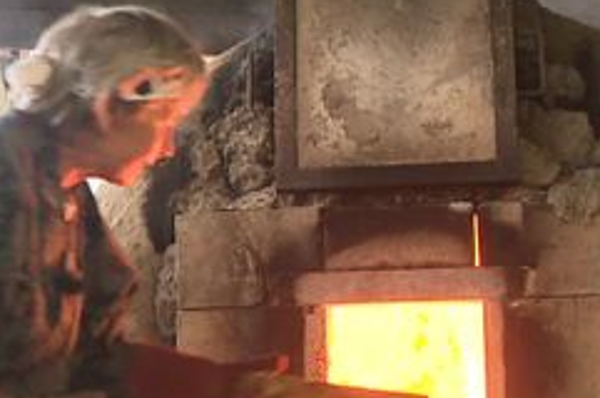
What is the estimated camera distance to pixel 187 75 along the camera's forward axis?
2847 mm

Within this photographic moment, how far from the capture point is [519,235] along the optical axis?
3.61 m

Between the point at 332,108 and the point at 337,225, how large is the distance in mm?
331

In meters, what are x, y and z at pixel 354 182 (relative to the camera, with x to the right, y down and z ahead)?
(0.15, -0.04, 3.60)

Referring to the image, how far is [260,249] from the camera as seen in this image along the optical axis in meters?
3.65

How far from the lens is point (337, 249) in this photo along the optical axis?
11.9 feet

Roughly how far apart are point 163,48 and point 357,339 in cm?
118

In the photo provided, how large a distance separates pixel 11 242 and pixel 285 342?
4.19ft

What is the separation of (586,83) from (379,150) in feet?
2.53

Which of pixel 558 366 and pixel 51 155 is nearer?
pixel 51 155

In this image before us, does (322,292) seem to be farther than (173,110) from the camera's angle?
Yes

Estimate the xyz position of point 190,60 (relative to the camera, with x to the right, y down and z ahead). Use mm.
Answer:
(-245, -309, 2857)

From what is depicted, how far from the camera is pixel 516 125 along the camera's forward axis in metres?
3.67

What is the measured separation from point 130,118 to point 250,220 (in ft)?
3.14

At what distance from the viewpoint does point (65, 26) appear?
2858 mm

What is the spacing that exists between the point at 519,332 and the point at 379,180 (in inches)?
22.2

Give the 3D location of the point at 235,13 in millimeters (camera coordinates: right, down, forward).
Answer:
(-262, -742, 5140)

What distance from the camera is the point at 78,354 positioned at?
303 cm

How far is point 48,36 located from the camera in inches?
114

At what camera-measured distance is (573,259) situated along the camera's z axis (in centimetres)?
362
